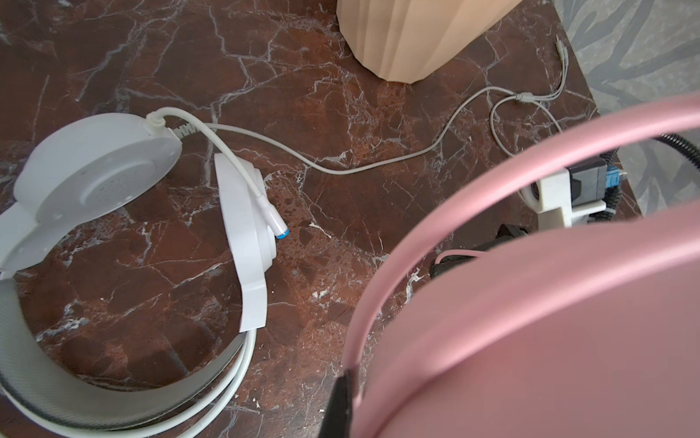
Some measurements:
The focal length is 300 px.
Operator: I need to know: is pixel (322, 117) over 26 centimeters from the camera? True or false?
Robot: True.
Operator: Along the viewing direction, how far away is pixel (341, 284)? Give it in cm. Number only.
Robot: 31.7
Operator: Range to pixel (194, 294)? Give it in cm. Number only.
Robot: 26.8
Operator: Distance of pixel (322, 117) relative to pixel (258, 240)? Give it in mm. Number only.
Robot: 191
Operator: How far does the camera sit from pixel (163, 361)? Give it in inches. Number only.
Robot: 9.8
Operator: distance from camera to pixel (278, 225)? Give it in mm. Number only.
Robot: 200
